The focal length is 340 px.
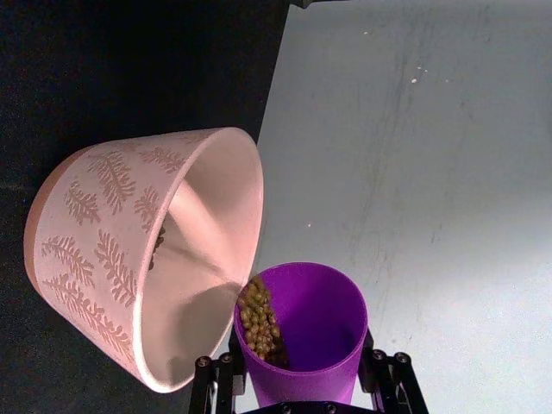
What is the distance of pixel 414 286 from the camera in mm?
641

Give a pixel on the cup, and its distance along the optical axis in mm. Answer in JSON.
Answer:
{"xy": [315, 310], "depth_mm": 158}

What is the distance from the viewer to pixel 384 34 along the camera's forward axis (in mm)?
685

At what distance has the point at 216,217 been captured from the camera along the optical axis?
0.777 ft

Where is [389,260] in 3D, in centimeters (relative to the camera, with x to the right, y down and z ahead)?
(22.0, 10.3, 65.4)

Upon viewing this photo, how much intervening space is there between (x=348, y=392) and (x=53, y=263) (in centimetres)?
13.5

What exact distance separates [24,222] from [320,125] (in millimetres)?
614

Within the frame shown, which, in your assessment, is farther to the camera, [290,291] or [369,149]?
[369,149]

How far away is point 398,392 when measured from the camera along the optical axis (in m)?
0.126

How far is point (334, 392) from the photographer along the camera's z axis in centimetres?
13.4

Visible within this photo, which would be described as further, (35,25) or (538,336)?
(538,336)

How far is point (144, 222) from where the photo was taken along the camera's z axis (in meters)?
0.120

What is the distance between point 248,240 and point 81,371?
134 mm

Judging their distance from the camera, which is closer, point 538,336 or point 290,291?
point 290,291

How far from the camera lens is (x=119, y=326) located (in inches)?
4.87

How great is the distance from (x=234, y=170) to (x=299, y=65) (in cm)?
59.1

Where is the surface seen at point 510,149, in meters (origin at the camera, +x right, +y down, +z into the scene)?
(0.431, -0.106, 0.618)

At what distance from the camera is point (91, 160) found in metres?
0.154
